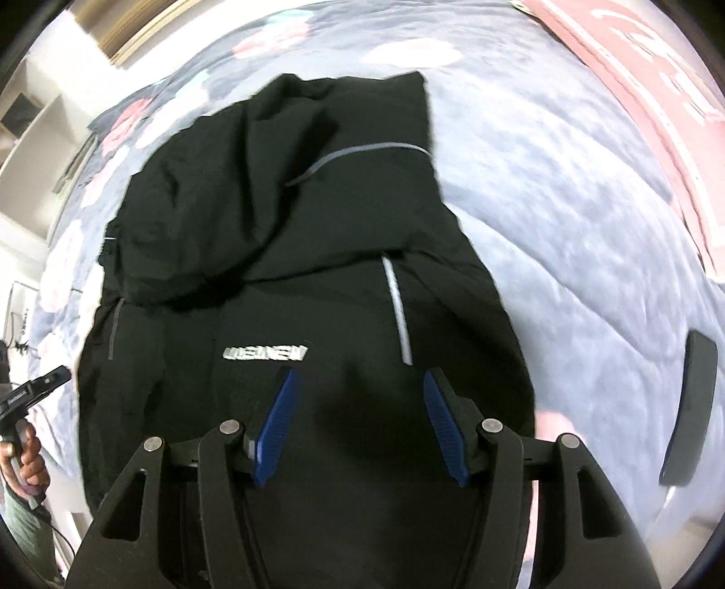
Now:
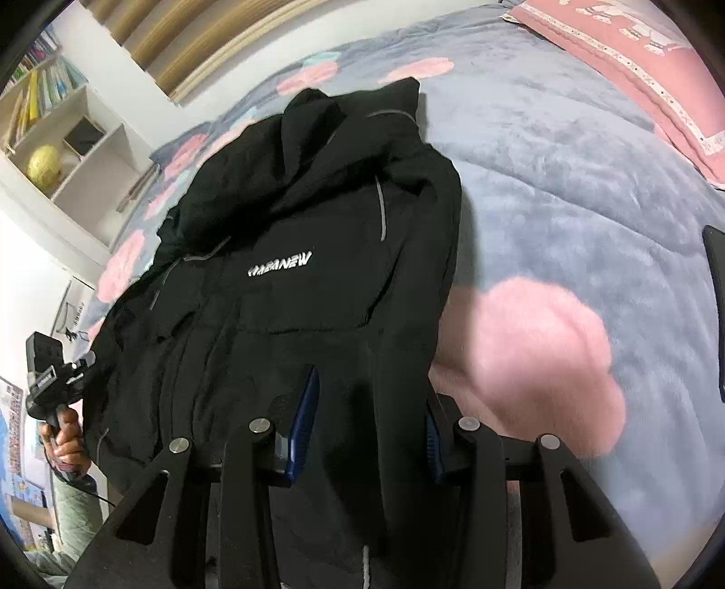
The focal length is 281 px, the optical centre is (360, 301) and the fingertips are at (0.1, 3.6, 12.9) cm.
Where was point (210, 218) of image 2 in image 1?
[166, 294]
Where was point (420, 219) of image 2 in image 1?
[449, 340]
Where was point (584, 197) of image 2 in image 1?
[602, 302]
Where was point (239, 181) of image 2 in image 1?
[199, 251]
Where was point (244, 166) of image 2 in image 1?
[204, 224]
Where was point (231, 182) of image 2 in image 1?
[189, 256]
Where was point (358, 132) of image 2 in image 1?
[364, 190]
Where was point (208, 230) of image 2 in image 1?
[163, 301]
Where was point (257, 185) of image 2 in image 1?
[222, 255]
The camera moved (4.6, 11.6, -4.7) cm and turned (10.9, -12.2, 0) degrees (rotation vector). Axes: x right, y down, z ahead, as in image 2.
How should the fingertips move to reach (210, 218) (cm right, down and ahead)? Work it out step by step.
In image 1: (166, 294)
Lens distortion: too large to triangulate
Estimated depth ≈ 25.5 cm
Right of the camera ≈ -15.7 cm
Down from the camera ≈ -8.7 cm
Offset = (right, down, depth) - fingertips = (-15.7, -8.7, 25.5) - (0.1, 3.6, 12.9) = (-15.8, -12.3, 12.6) cm
Would the fingertips close on that exact spot? no
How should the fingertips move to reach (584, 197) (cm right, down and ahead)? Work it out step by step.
In image 1: (602, 302)
Lens distortion: too large to triangulate
Estimated depth ≈ 16.1 cm
Right of the camera ≈ 18.2 cm
Down from the camera ≈ -8.5 cm
Offset = (right, down, depth) - fingertips = (18.2, -8.5, 16.1) - (0.1, 3.6, 12.9) = (18.1, -12.1, 3.2) cm
Would the fingertips close on that exact spot? no
